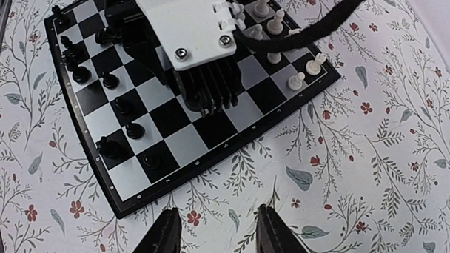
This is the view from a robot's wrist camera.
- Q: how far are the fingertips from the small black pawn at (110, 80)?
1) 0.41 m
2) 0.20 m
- 2)
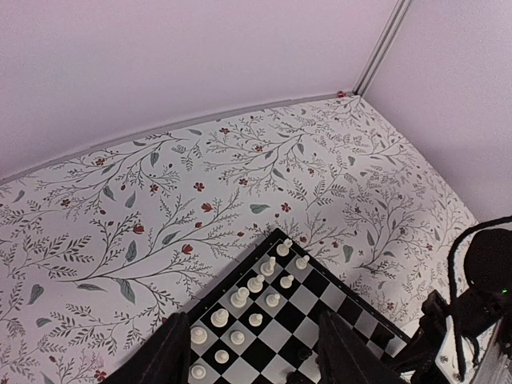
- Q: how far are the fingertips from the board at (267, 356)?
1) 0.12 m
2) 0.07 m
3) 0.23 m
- 3)
